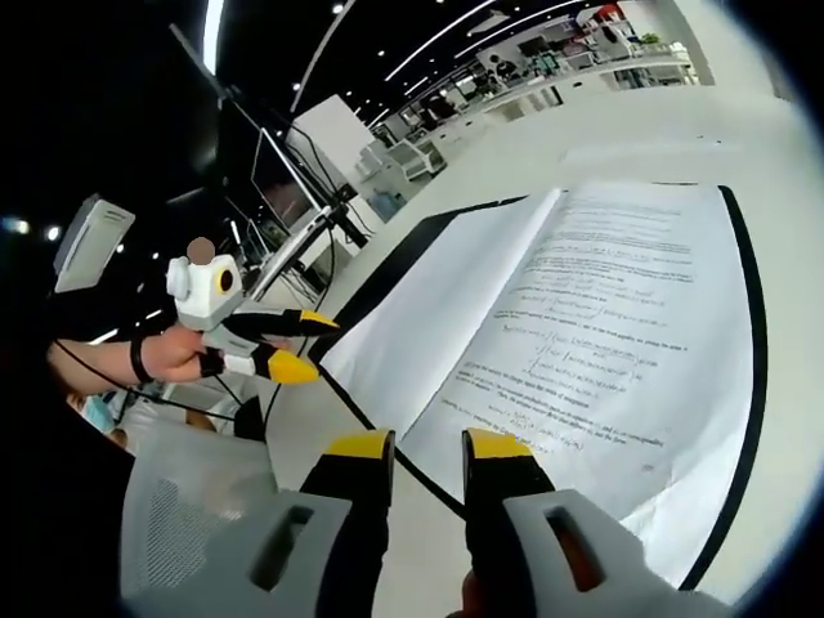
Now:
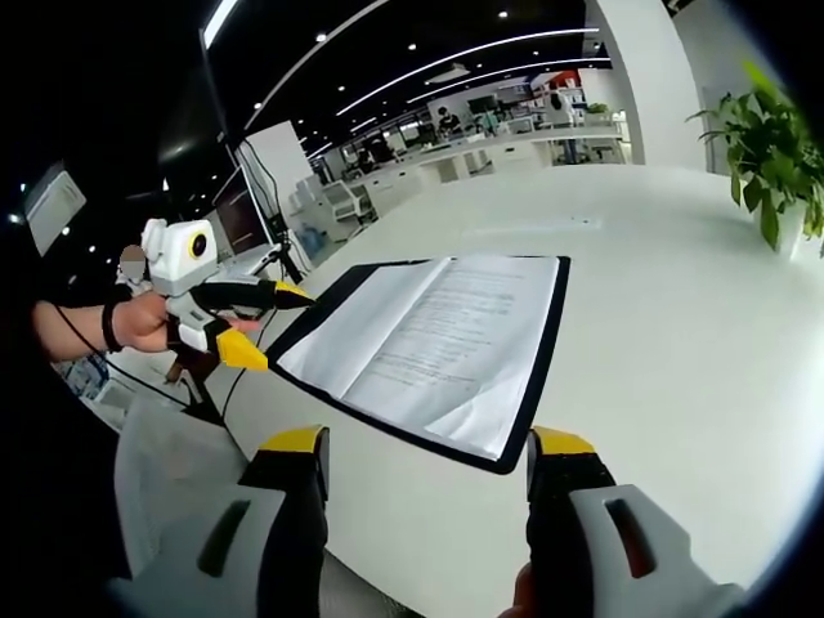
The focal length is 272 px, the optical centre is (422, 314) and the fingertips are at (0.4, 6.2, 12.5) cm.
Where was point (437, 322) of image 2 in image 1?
[571, 298]
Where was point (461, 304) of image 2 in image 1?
[604, 262]
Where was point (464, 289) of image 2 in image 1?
[600, 234]
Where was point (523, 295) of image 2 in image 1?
[700, 245]
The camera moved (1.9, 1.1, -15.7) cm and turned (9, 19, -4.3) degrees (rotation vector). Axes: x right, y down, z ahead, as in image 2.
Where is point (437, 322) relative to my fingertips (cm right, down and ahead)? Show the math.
In image 1: (571, 298)
Lens distortion: too large to triangulate
Depth by eye: about 33.4 cm
Right of the camera = (x - centre x) * depth / focal length = (437 - 422) * 33.4 / 272 = 1.8 cm
Down from the camera = (y - centre y) * depth / focal length = (322 - 314) * 33.4 / 272 = 1.0 cm
Offset = (right, down, depth) - fingertips = (1.8, 1.0, 33.4) - (0.4, 6.2, 12.5) = (1.4, -5.2, 20.9) cm
Would closing now pinch that exact spot? no
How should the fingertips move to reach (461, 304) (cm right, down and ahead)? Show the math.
In image 1: (604, 262)
Lens distortion: too large to triangulate
Depth by eye: about 34.7 cm
Right of the camera = (x - centre x) * depth / focal length = (461 - 422) * 34.7 / 272 = 5.0 cm
Down from the camera = (y - centre y) * depth / focal length = (304 - 314) * 34.7 / 272 = -1.3 cm
Offset = (right, down, depth) - fingertips = (5.0, -1.3, 34.7) - (0.4, 6.2, 12.5) = (4.6, -7.5, 22.2) cm
Would closing now pinch that exact spot? no
